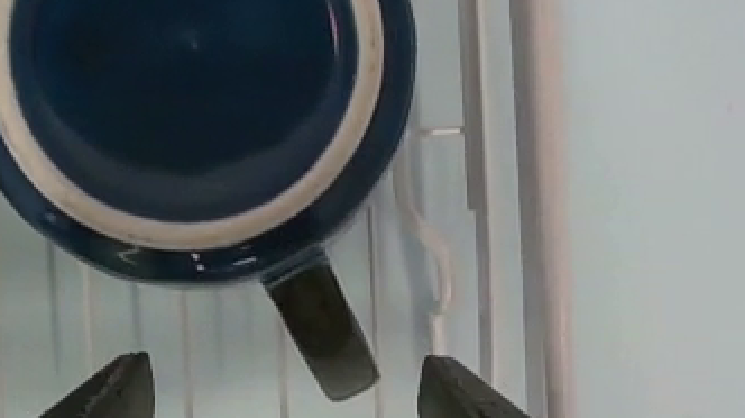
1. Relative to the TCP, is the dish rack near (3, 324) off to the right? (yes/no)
no
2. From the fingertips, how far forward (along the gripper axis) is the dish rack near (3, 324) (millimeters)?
about 85 mm
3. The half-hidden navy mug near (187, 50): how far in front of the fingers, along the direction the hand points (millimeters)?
about 47 mm
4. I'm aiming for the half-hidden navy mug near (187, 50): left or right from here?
left
